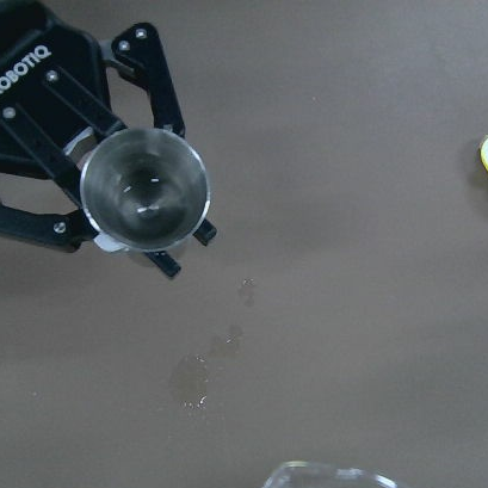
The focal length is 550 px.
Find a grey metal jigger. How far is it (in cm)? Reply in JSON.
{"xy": [146, 193], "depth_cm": 23.6}
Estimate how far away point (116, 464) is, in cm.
39.3
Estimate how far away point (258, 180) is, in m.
0.49
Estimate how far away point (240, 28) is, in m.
0.57
